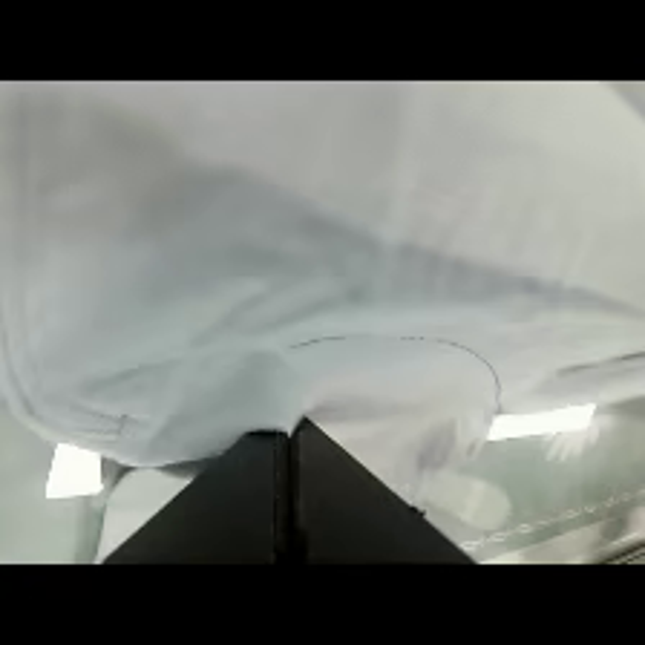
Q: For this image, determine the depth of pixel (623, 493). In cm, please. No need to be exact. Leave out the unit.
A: 59
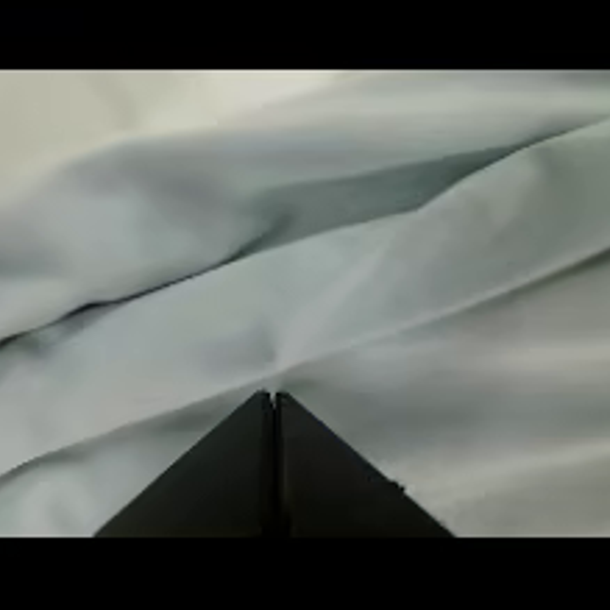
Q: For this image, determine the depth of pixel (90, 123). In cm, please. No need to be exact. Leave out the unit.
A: 21
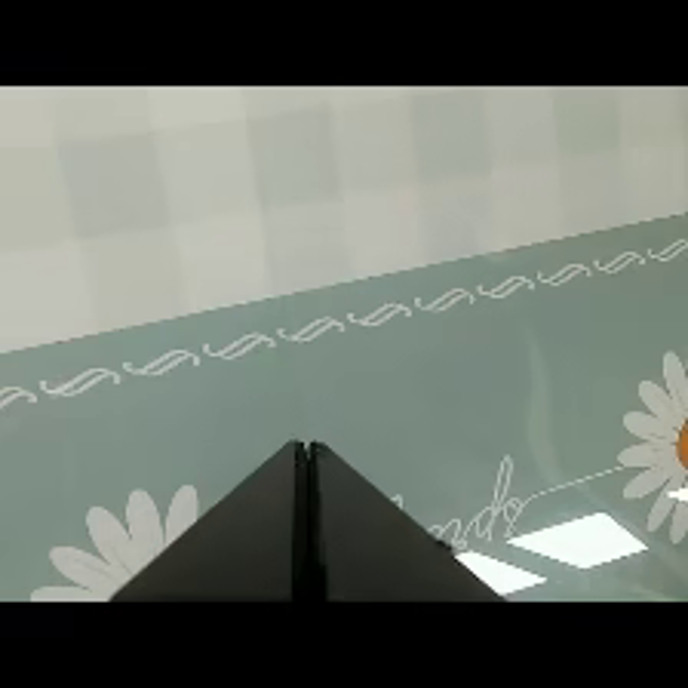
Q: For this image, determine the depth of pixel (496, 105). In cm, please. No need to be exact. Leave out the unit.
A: 35
